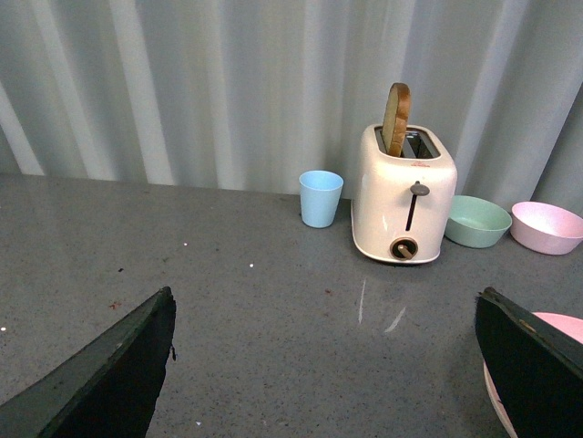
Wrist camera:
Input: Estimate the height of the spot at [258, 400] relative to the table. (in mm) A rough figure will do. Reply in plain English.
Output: Measured up from the table, the spot at [258, 400] is at 0 millimetres.
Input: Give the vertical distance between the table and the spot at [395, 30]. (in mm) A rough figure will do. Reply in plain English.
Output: Relative to the table, the height of the spot at [395, 30] is 308 millimetres.
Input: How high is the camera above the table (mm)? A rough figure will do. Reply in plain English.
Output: The lens's height over the table is 346 millimetres.
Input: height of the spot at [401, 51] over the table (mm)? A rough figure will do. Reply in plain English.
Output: Relative to the table, the height of the spot at [401, 51] is 278 millimetres.
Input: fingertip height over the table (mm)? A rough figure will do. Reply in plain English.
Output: To bring its tips level with the table, the hand must descend 274 millimetres.
